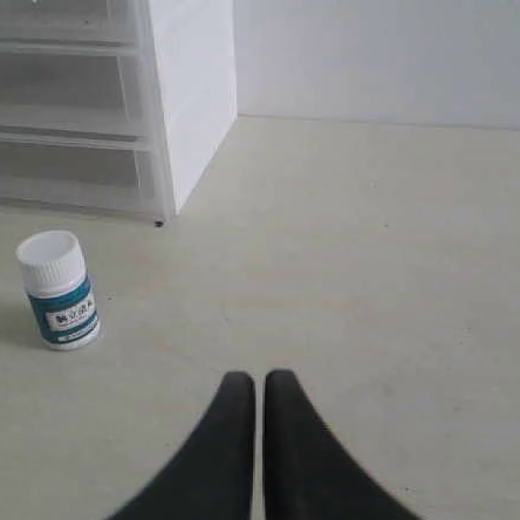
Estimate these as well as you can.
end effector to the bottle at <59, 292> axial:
21.7cm.
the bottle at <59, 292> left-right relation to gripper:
Left.
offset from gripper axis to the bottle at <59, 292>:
Left by 12.0cm, down by 7.0cm.
